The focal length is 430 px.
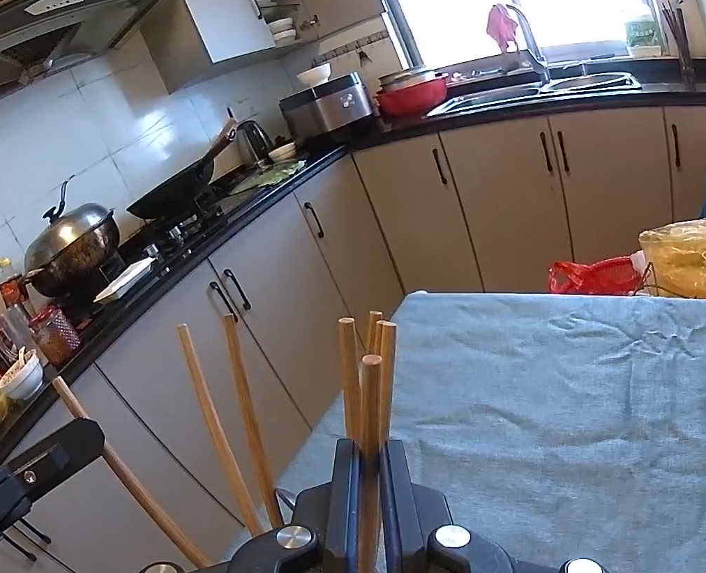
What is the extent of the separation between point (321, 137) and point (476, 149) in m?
0.549

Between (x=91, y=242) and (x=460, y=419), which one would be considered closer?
(x=460, y=419)

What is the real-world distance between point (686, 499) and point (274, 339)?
110.7 cm

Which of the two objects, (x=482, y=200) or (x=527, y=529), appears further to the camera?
(x=482, y=200)

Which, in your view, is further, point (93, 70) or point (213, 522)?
point (93, 70)

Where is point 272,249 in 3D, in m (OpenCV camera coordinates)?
(-0.230, -0.107, 1.214)

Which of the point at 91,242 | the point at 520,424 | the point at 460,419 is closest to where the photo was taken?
the point at 520,424

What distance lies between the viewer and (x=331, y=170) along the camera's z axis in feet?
4.750

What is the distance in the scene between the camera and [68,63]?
1098mm

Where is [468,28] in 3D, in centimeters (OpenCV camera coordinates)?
(50.3, -118.6, 163.4)

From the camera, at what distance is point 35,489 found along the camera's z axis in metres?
0.113

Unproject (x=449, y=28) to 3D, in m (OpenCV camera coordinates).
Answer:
(0.426, -1.200, 1.673)

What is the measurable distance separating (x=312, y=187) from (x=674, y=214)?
117.3 cm

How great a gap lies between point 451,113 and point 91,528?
1.559 meters

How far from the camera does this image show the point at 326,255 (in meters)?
1.416

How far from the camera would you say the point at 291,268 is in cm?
127.5

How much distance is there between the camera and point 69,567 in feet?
2.042

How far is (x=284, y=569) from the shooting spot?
6.4cm

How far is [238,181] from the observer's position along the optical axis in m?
1.554

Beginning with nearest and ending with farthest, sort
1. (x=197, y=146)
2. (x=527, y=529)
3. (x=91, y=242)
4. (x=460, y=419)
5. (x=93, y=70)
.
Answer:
(x=527, y=529) → (x=460, y=419) → (x=91, y=242) → (x=93, y=70) → (x=197, y=146)

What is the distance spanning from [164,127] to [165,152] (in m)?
0.107

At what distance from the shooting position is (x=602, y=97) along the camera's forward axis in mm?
1001

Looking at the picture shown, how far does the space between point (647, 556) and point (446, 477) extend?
0.171 m
